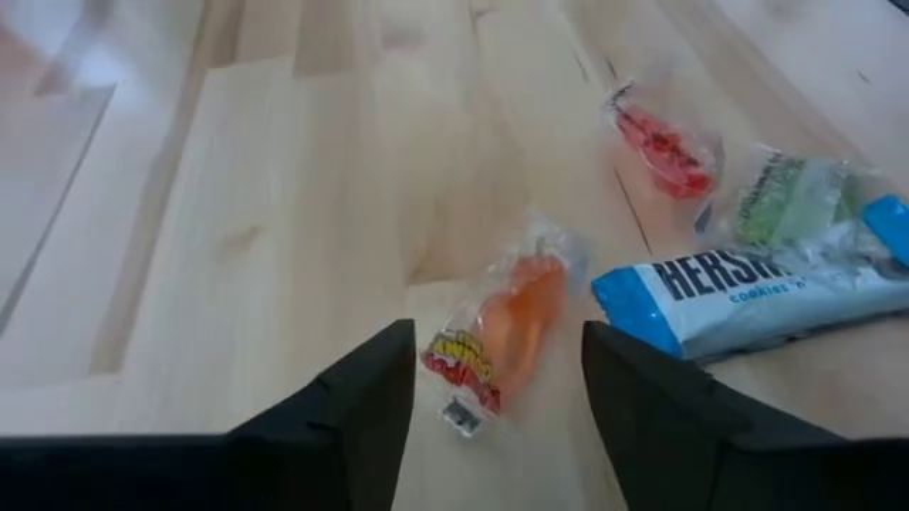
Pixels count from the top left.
The blue-and-white bar at (x=752, y=284) left of the gripper?
Answer: nope
Along the approach axis, how far is the orange wrapped candy at (x=496, y=330) ahead of the jaws? Tell me briefly.
Answer: Around 1.0 cm to go.
Forward distance along the approach axis, fingertips to the blue-and-white bar at (x=752, y=284)? Tell me briefly.
Answer: 1.7 cm.
